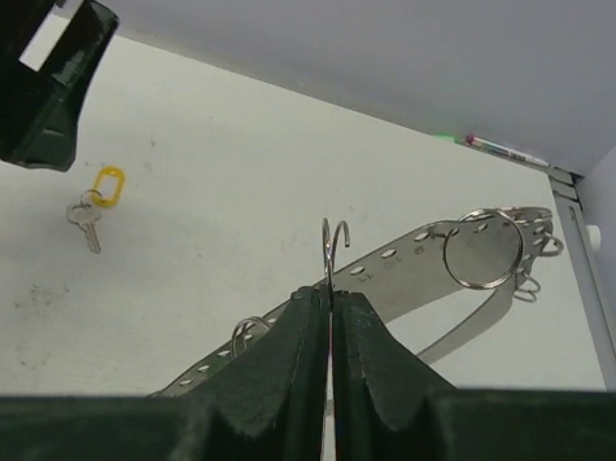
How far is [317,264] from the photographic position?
0.53m

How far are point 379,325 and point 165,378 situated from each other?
0.34 metres

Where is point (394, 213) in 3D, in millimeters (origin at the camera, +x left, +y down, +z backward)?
(-95, -19, -610)

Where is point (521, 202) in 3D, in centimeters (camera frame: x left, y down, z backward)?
(-26.9, -3.5, -69.1)

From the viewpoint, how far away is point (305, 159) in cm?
61.9

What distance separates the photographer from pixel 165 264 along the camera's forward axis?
0.48m

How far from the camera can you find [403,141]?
0.69m

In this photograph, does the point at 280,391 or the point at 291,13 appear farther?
the point at 291,13

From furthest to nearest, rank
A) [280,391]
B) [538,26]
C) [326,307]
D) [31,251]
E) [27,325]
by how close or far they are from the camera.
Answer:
[538,26], [31,251], [27,325], [326,307], [280,391]

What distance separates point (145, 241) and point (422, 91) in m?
0.41

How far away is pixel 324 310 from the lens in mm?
128

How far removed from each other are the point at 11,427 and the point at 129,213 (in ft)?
1.62

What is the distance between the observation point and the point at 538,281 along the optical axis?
60.7cm

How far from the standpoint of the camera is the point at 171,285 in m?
0.47

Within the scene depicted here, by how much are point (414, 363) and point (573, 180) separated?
804 millimetres

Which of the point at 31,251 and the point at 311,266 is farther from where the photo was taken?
the point at 311,266

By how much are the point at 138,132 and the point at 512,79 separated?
1.490 ft

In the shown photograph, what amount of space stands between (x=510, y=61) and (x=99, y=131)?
47.9 cm

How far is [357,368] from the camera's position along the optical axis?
3.45 inches

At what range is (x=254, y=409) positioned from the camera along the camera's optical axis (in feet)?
0.23

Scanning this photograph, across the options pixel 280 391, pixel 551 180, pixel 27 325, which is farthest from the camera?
pixel 551 180

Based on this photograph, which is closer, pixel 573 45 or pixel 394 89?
pixel 573 45

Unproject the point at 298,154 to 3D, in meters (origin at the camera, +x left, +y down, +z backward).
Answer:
(0.009, -0.083, -0.623)
